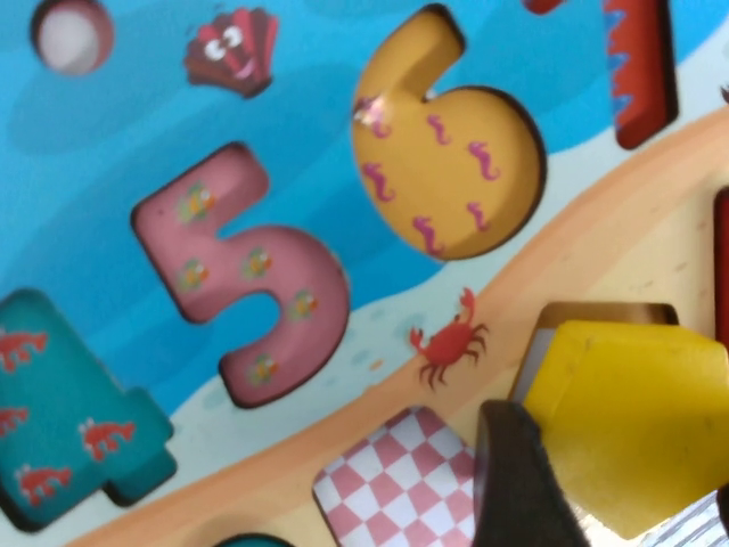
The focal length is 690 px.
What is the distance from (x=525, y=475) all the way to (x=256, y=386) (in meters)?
0.084

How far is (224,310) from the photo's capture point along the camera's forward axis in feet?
0.515

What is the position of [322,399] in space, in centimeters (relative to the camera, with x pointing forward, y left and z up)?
(16.0, 1.0, -2.8)

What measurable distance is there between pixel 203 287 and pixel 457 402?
64 millimetres

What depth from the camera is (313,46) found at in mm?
154

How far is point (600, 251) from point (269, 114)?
0.272ft

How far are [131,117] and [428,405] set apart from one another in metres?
0.092

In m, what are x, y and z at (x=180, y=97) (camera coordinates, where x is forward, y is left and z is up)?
(0.151, 0.040, 0.040)

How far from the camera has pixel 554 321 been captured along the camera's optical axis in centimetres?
16.3

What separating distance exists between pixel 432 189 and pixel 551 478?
0.286 ft

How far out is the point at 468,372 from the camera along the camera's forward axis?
0.532 ft

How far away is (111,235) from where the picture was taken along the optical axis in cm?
15.2

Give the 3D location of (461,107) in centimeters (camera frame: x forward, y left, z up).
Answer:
(16.0, -2.2, 4.0)

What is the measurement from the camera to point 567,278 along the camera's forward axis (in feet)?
0.535

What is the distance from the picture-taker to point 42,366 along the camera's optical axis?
0.153m

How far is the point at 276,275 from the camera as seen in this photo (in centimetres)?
15.8

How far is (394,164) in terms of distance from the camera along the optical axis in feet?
0.520

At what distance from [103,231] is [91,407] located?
3.9cm
